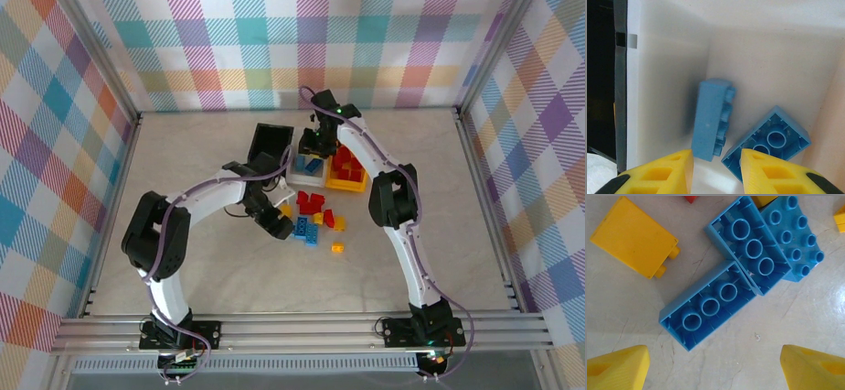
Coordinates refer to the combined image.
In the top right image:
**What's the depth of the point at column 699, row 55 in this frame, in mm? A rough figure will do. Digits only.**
133

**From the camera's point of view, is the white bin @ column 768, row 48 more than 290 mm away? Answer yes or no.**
no

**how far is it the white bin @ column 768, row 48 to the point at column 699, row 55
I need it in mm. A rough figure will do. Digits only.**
56

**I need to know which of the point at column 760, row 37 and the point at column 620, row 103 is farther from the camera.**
point at column 760, row 37

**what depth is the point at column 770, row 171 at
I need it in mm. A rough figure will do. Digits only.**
71

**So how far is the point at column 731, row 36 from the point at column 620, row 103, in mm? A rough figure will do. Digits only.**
97

